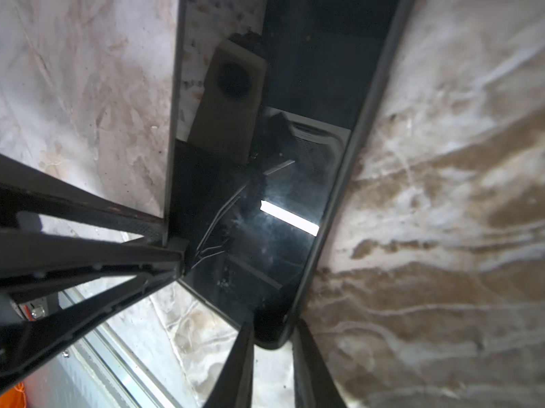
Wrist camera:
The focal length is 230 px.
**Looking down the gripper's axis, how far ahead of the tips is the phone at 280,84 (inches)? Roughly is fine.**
1 in forward.

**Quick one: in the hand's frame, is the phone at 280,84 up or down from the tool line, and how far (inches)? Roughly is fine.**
3 in up.

